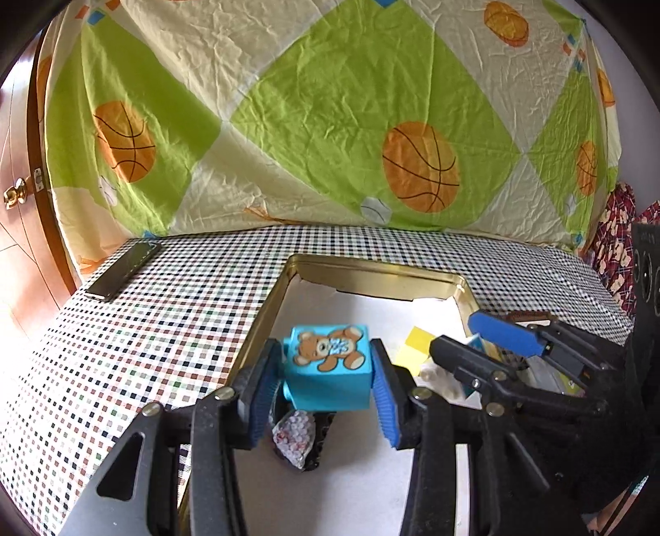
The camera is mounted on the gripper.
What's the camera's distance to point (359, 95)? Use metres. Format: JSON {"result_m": 0.290}
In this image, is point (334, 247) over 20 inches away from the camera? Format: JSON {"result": false}
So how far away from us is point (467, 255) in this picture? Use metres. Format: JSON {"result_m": 0.395}
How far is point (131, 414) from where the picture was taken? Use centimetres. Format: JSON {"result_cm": 14.9}
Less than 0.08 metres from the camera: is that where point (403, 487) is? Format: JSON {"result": false}
